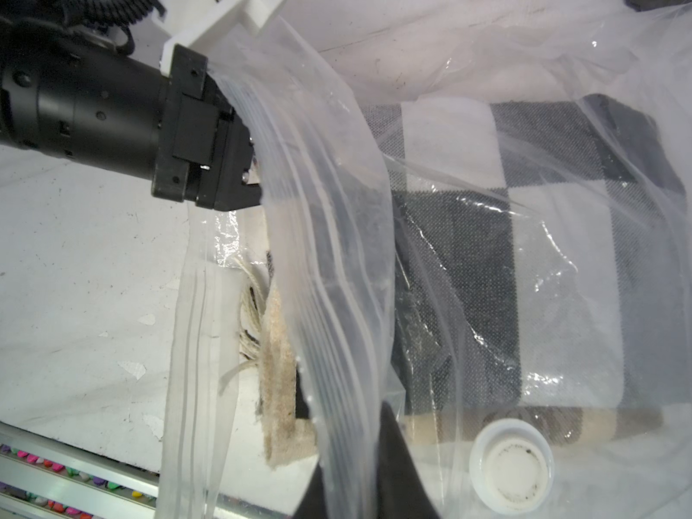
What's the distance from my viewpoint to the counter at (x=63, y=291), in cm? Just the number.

32.3

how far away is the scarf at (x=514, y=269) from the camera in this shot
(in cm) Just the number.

18.6

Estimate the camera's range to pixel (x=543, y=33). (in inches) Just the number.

12.9

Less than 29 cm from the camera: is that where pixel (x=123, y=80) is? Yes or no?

Yes.

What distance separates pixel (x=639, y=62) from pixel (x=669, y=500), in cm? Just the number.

42.0

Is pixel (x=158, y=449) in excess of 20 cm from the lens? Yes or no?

Yes.

